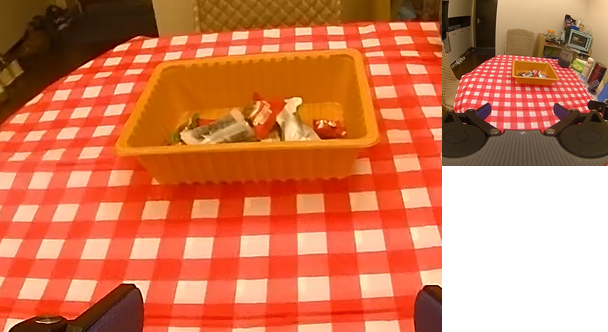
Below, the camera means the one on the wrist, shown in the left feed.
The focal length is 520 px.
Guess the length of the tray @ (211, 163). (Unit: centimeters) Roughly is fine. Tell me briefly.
Around 27 cm, longest side.
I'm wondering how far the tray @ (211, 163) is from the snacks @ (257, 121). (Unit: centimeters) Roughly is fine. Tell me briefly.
Somewhere around 9 cm.
